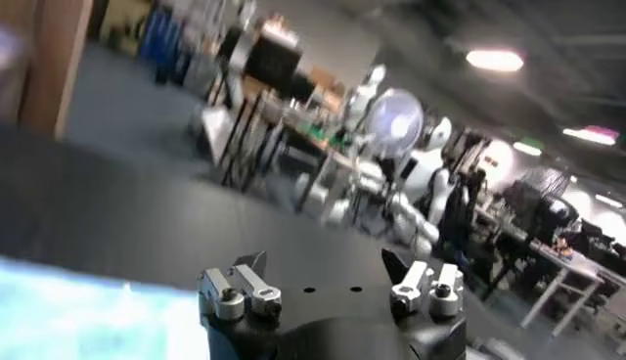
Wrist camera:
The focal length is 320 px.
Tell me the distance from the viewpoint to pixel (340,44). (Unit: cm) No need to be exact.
679 cm
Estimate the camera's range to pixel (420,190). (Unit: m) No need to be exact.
2.02 m
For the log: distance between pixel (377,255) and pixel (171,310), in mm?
470 mm
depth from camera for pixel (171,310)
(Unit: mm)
316 mm
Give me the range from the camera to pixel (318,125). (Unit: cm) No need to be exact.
325 cm
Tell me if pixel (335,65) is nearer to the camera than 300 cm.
nope
